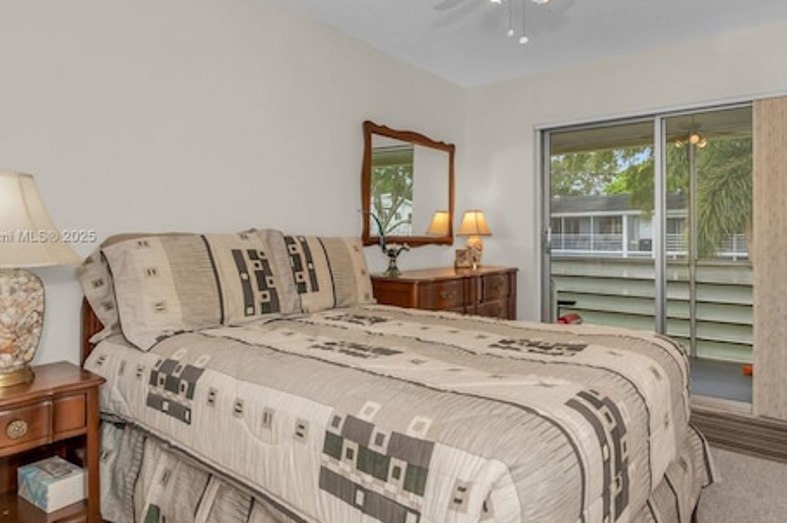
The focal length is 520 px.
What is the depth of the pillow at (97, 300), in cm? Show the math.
Endpoints: (89, 254), (109, 336)
Real size ≈ 34.1 cm
Size in pixels = √((109 - 89)² + (336 - 254)²) = 84 px
Depth = focal length · real size / size in pixels = 520 · 34.1 / 84 = 211.1 cm
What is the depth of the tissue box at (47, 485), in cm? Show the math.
Endpoints: (17, 485), (86, 485)
Real size ≈ 24.0 cm
Size in pixels = 86 - 17 = 69 px
Depth = focal length · real size / size in pixels = 520 · 24.0 / 69 = 180.9 cm
